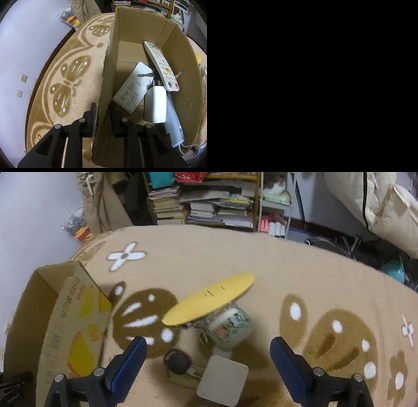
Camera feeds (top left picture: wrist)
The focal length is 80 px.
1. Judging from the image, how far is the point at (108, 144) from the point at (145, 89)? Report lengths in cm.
13.9cm.
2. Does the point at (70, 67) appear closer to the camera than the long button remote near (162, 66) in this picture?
No.
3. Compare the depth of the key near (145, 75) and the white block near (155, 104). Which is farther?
The key.
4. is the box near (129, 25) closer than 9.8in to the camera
Yes.
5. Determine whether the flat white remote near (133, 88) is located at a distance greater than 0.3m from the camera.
No.
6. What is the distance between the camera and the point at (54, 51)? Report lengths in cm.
86.8cm.
